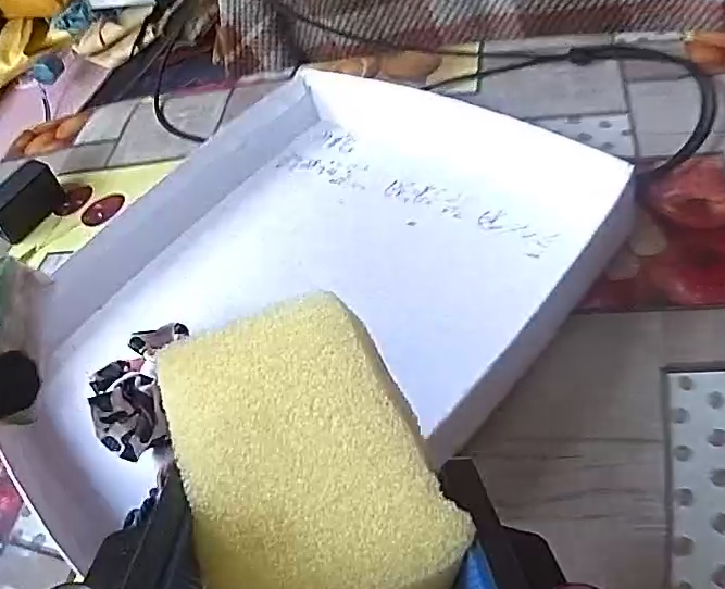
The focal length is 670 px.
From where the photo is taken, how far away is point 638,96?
0.414 metres

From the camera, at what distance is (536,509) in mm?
255

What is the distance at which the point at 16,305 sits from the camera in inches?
7.69

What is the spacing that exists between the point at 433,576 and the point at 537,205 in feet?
0.962

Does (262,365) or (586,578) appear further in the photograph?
(586,578)

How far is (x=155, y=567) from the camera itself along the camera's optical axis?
0.271 ft

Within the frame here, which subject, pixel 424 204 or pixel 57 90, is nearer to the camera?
pixel 424 204

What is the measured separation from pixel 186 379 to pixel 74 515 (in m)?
0.220

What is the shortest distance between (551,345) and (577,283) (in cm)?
3.2

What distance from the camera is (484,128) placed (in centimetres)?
36.2

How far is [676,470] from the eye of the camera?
247 millimetres

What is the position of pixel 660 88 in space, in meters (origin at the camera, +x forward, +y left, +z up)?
(0.412, -0.204, 0.140)

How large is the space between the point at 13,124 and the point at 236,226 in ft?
1.996

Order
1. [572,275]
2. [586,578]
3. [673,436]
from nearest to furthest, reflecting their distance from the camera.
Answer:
[586,578] < [673,436] < [572,275]

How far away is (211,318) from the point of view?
0.368m

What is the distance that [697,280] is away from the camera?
30.2 centimetres

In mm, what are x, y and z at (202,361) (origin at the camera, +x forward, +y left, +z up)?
(124, 30, -13)

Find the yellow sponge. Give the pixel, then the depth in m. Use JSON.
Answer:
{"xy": [310, 468], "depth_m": 0.107}
